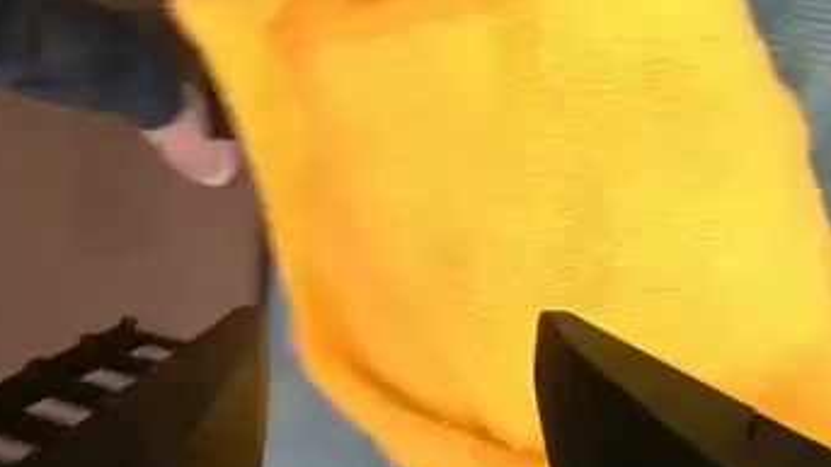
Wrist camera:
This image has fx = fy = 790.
**Question:** How should the TCP move, along its own three axes, to reach the yellow towel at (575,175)? Use a full sentence.
**Answer:** My fingers reach the yellow towel once I move 3.3 cm to the right, 1.0 cm up and 4.1 cm forward.

